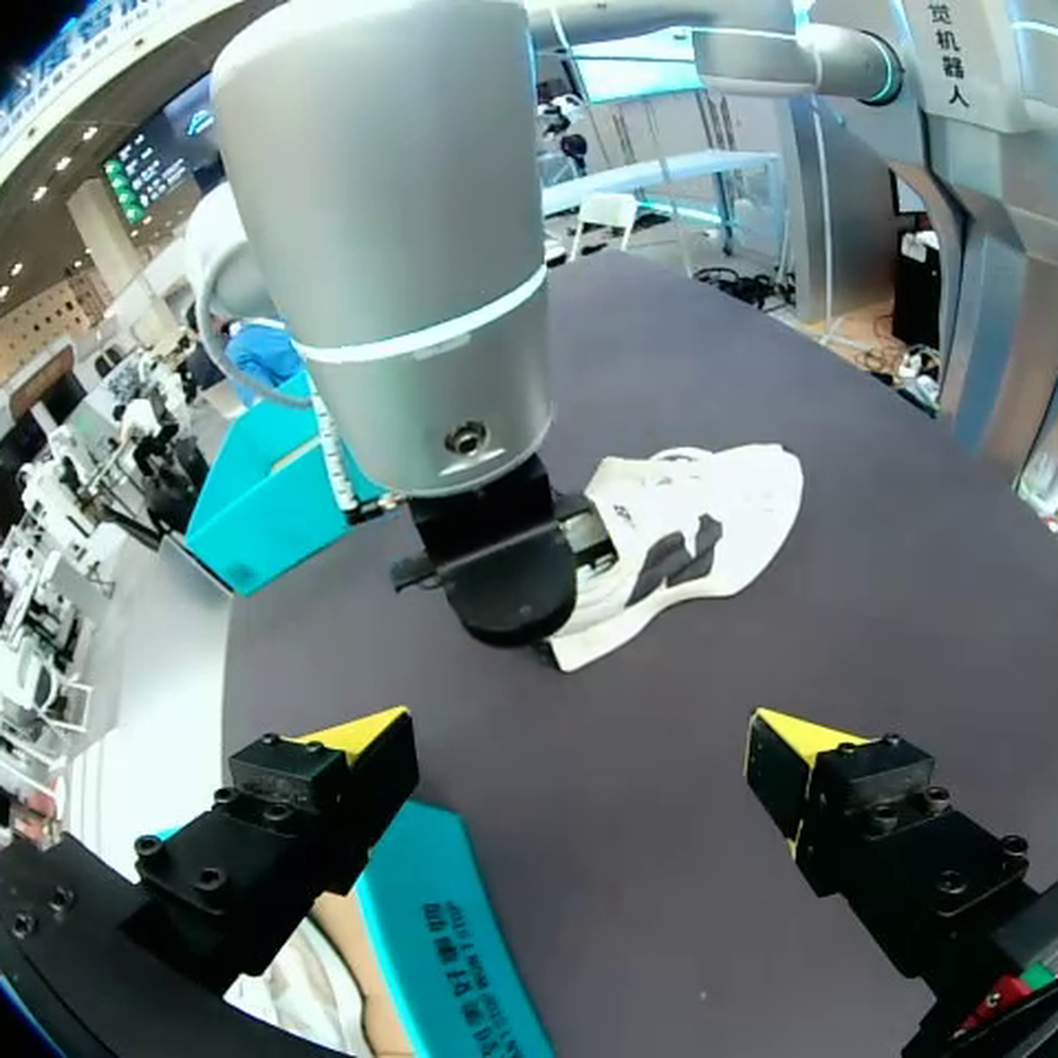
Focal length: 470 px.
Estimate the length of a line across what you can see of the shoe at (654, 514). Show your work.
Physical size: about 12.4 cm
Edges: (629, 461), (695, 598)
Size in the image = sqrt((695 - 629)^2 + (598 - 461)^2) = 152 px
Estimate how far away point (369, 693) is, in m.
0.42
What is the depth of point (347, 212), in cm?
8.2
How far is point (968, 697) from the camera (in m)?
0.26
